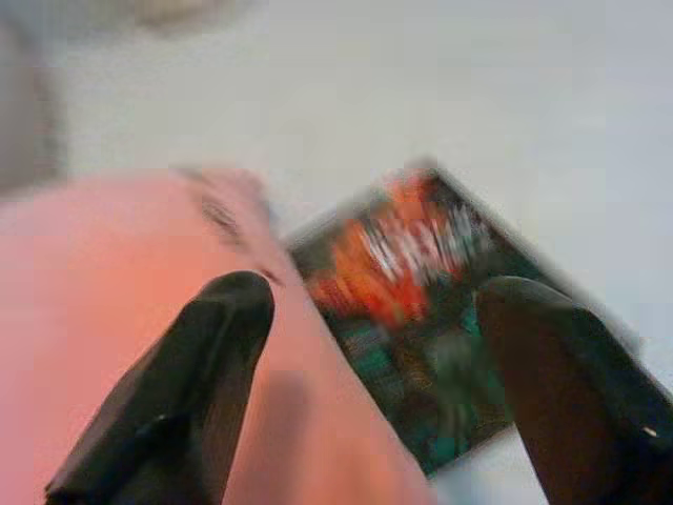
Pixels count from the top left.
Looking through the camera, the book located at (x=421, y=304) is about 277 mm away.
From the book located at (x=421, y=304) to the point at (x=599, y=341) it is 209 mm.
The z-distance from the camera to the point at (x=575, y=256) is 281 mm.
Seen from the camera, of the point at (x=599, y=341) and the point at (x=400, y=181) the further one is the point at (x=400, y=181).
